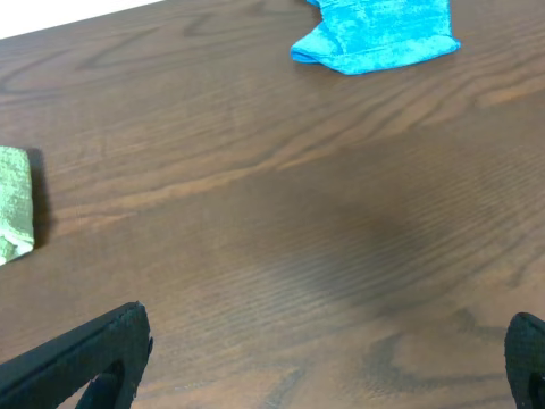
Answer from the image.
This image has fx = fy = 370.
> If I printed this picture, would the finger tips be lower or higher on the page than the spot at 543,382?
Higher
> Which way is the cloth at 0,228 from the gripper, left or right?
Left
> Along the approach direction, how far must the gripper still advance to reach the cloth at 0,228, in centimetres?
19.2 cm
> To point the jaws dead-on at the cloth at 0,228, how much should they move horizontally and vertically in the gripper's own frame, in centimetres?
27.1 cm left; 7.4 cm down
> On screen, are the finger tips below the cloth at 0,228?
Yes
